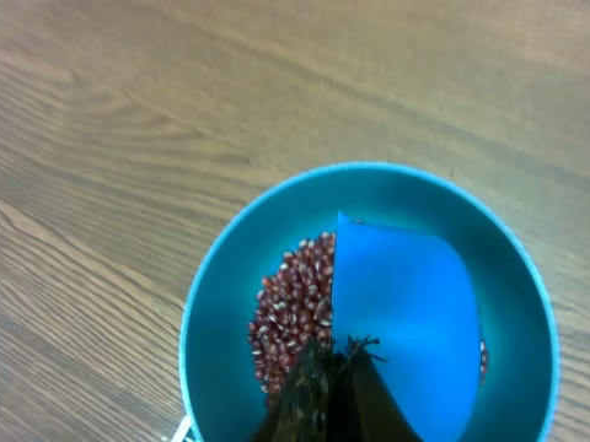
Prompt: Looking at the image, how far left or right of the fingertips is the small blue scoop? Use millimetres. Reply in plain English.
Response: 16 millimeters right, more or less.

Prompt: remaining fingertip advance to the small blue scoop? Use millimetres. Reply in plain English.
Response: Roughly 14 millimeters ahead of the tips.

